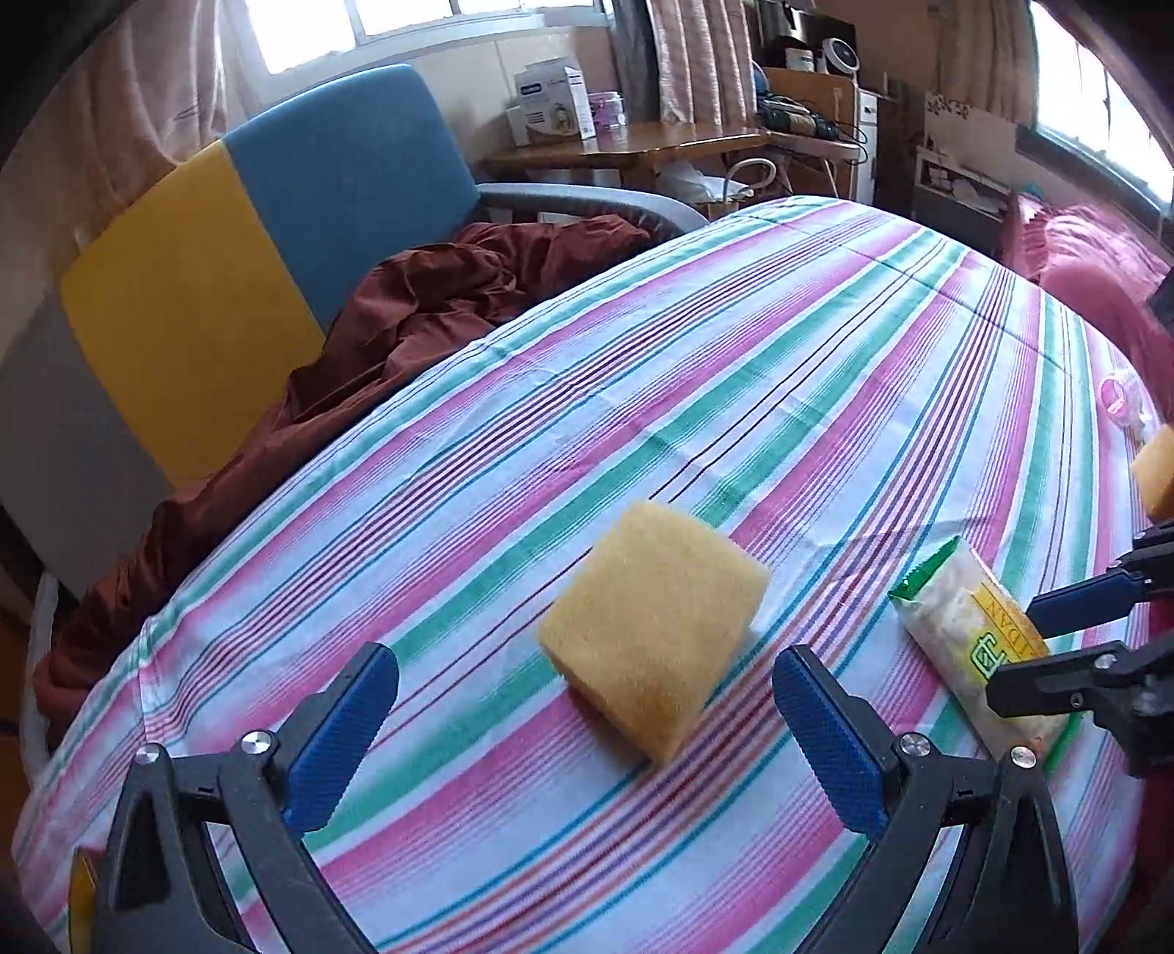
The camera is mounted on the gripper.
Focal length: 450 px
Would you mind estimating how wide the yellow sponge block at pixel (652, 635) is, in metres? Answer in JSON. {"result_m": 0.058}
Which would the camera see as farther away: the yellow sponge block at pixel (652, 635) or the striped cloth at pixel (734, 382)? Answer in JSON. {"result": "striped cloth"}
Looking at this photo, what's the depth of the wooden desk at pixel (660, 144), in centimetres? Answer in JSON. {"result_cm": 65.0}
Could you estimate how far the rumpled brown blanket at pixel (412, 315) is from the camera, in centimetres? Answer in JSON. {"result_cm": 39.2}
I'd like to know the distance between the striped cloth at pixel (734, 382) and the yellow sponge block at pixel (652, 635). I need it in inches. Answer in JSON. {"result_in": 6.5}
